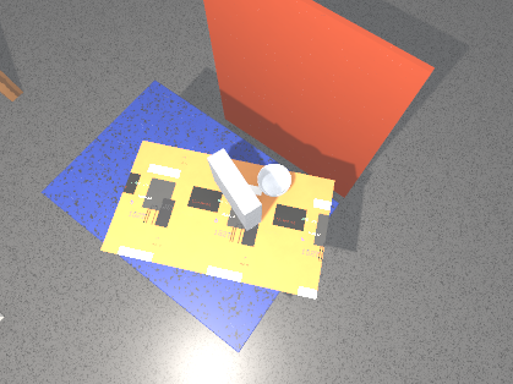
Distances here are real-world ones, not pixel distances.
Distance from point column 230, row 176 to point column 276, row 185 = 9.4 inches
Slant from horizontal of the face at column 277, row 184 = 1°
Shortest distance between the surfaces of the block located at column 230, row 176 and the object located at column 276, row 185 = 1.9 inches
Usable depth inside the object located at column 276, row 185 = 1.8 inches
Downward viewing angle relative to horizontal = 72°
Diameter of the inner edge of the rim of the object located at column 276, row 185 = 4.1 inches
